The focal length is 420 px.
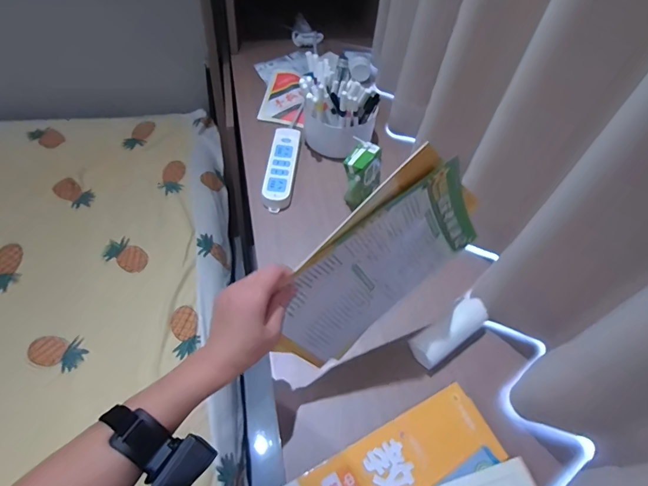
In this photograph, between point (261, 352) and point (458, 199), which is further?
point (458, 199)

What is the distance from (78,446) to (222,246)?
87.2cm

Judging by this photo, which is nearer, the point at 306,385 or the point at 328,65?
the point at 306,385

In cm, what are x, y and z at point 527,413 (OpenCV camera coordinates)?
(28.4, 23.7, 58.3)

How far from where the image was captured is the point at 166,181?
127.1cm

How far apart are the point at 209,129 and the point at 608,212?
124.9cm

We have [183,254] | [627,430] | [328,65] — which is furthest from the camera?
[183,254]

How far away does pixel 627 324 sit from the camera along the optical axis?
44.2 cm

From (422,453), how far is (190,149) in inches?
45.74

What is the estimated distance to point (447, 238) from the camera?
550 millimetres

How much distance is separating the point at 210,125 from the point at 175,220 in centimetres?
41.7

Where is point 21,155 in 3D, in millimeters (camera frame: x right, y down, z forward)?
(-924, -269, 1282)

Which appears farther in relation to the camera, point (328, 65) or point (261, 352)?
point (328, 65)

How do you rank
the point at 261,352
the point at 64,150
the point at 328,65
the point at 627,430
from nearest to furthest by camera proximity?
the point at 261,352, the point at 627,430, the point at 328,65, the point at 64,150

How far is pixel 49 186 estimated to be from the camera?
4.020 ft

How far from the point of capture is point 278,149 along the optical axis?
2.695 feet

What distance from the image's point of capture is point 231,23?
100.8 centimetres

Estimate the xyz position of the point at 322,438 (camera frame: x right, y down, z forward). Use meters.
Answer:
(-0.001, 0.258, 0.554)

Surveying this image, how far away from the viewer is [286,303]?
461 mm

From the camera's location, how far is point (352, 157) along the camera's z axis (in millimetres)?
715

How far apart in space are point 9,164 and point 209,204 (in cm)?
59.4

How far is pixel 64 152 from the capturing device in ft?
4.289

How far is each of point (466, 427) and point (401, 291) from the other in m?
0.187
